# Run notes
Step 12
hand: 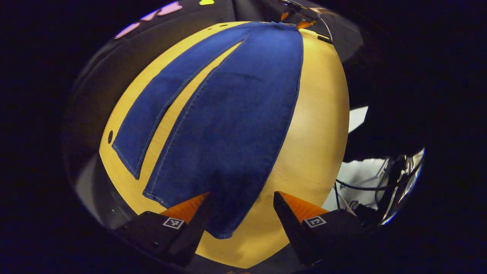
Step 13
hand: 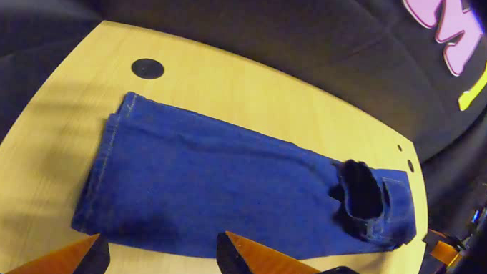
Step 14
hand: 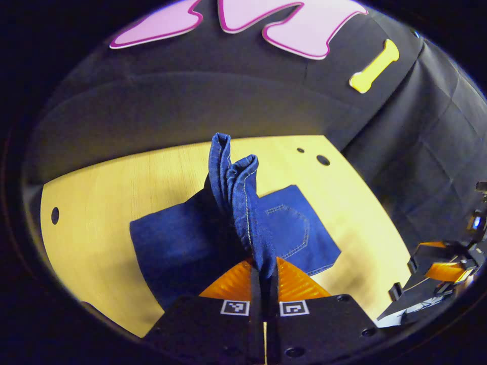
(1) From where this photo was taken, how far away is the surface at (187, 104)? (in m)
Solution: 0.201 metres
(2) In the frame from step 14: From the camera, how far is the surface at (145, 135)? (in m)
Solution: 0.223 metres
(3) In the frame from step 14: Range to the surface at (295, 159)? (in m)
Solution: 0.319 metres
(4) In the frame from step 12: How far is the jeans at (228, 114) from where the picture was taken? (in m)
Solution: 0.189 metres
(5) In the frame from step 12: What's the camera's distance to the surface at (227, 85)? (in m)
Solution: 0.205 metres
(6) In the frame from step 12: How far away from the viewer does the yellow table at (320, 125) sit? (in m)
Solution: 0.166 metres
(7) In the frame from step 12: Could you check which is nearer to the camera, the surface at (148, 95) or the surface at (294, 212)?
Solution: the surface at (294, 212)
